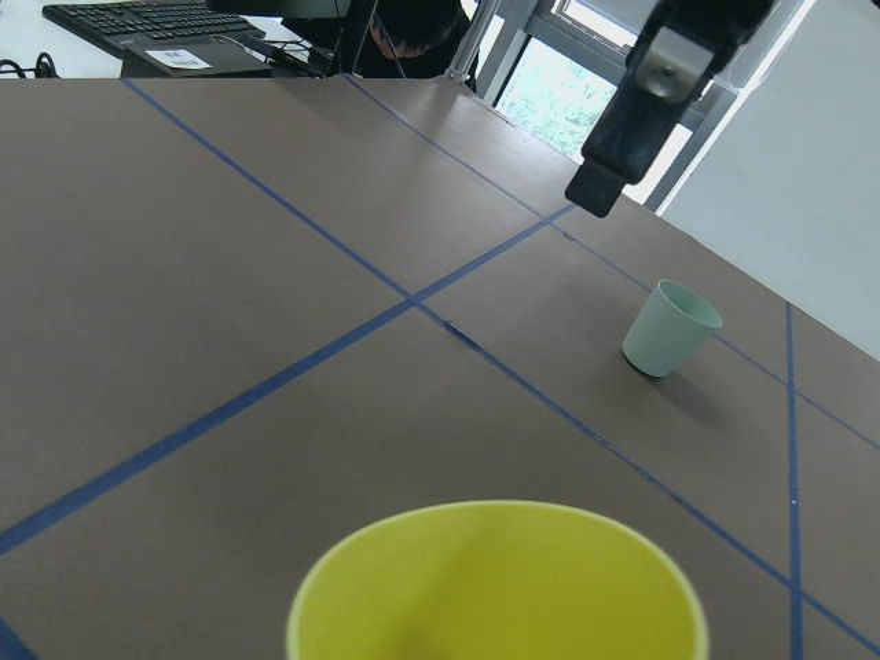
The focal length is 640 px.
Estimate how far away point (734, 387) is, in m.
0.77
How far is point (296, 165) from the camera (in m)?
0.69
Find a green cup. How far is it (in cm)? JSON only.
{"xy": [677, 319], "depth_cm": 63.5}
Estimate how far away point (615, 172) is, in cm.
19.8
